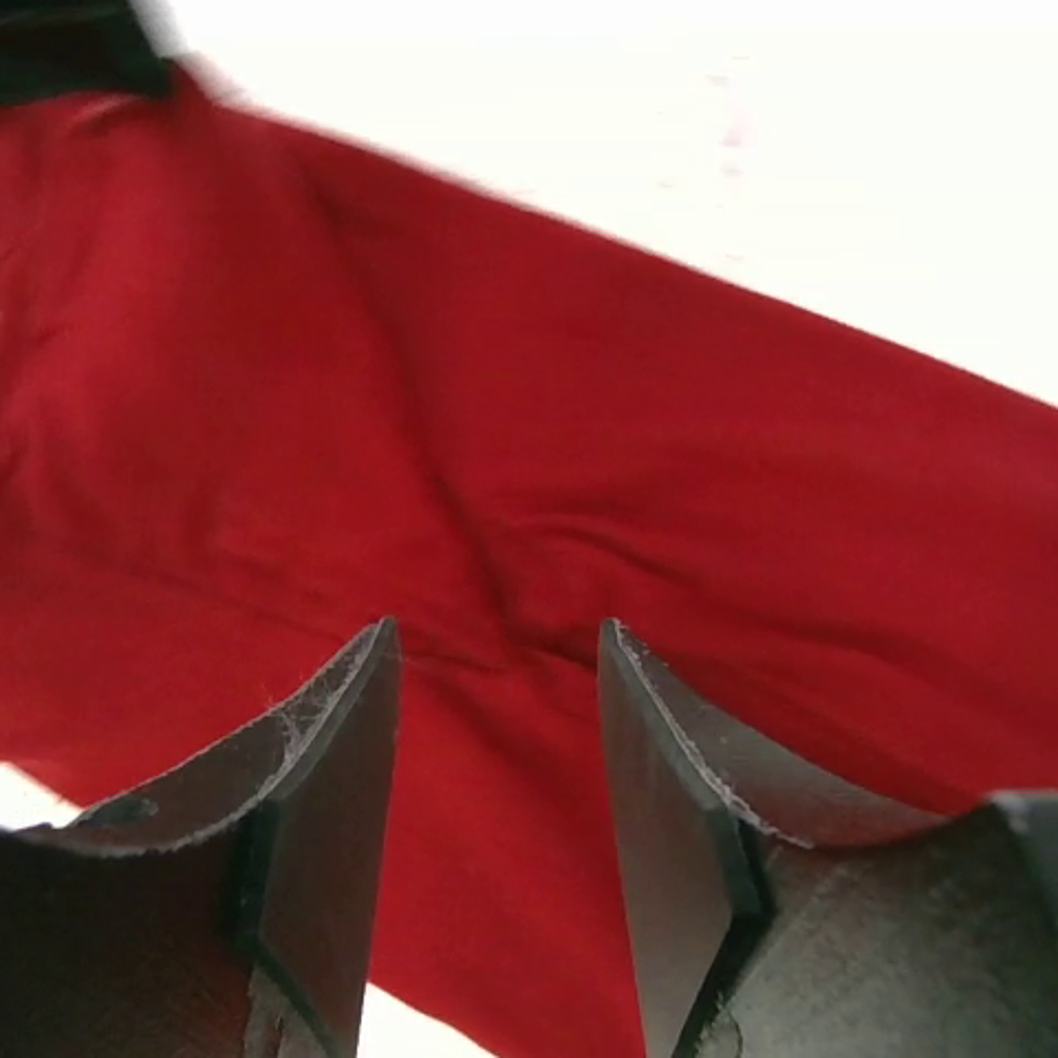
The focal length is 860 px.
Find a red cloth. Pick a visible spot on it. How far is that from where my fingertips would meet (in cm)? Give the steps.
Where the fingertips would meet: at (496, 651), depth ≈ 14.9 cm
Red cloth: at (298, 391), depth ≈ 28.4 cm
Forward = object depth − fingertip depth = 28.4 − 14.9 = 13.5 cm
Right of the fingertips ≈ -6.7 cm
Down from the fingertips ≈ -6.7 cm
Total distance = √(forward² + right² + down²) = √(13.5² + (-6.7)² + (-6.7)²) = 16.5 cm
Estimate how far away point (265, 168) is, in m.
0.298
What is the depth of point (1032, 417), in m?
0.247
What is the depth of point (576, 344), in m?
0.271
